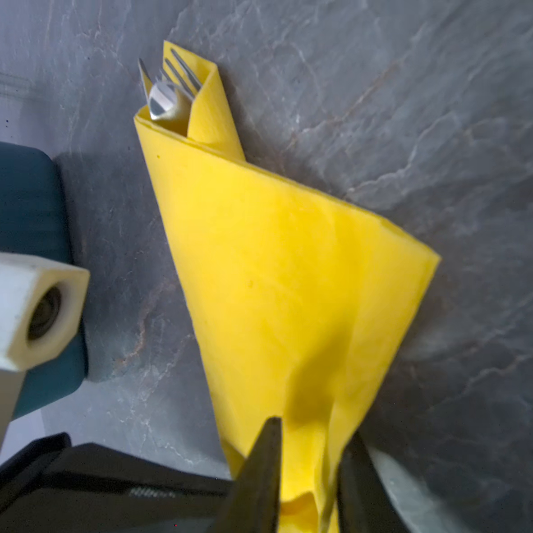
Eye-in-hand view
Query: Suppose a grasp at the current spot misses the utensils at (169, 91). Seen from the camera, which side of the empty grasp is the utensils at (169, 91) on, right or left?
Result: left
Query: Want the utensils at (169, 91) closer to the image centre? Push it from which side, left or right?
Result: left
